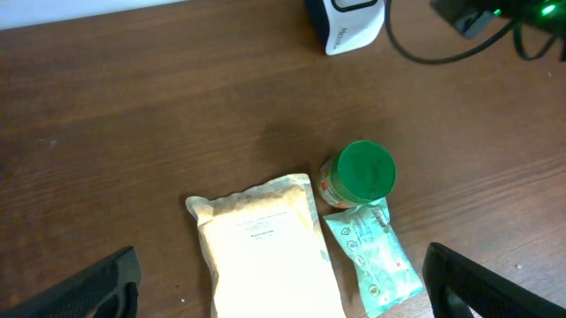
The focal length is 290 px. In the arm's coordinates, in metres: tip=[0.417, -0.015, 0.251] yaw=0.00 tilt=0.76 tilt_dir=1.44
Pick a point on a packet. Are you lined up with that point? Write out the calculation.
Packet: pixel (262, 239)
Spot straight below the gripper: (254, 250)
Gap right in the picture ≈ 0.008 m
Gap up in the picture ≈ 0.012 m
Picture right, in the arm's axes = (cos(yaw), sin(yaw)) = (cos(0.00), sin(0.00)) = (1.000, 0.000)
Picture up, in the arm's axes = (-sin(yaw), cos(yaw)) = (0.000, 1.000)
Move = gap right × picture right + gap up × picture up = 0.008 × (1.000, 0.000) + 0.012 × (0.000, 1.000) = (0.008, 0.012) m
New position = tip + move = (0.417, -0.015) + (0.008, 0.012) = (0.425, -0.003) m
Length of the move = √(0.008² + 0.012²) = 0.014 m
Lined up (within 0.02 m)? 0.014 < 0.02, so yes
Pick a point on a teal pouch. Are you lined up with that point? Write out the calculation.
Teal pouch: pixel (390, 283)
Spot straight below the gripper: (254, 250)
Gap right in the picture ≈ 0.154 m
Gap up in the picture ≈ -0.033 m
Picture right, in the arm's axes = (cos(yaw), sin(yaw)) = (cos(0.00), sin(0.00)) = (1.000, 0.000)
Picture up, in the arm's axes = (-sin(yaw), cos(yaw)) = (0.000, 1.000)
Move = gap right × picture right + gap up × picture up = 0.154 × (1.000, 0.000) + (-0.033) × (0.000, 1.000) = (0.154, -0.033) m
New position = tip + move = (0.417, -0.015) + (0.154, -0.033) = (0.571, -0.048) m
Length of the move = √(0.154² + (-0.033)²) = 0.157 m
Lined up (within 0.02 m)? 0.157 ≥ 0.02, so no
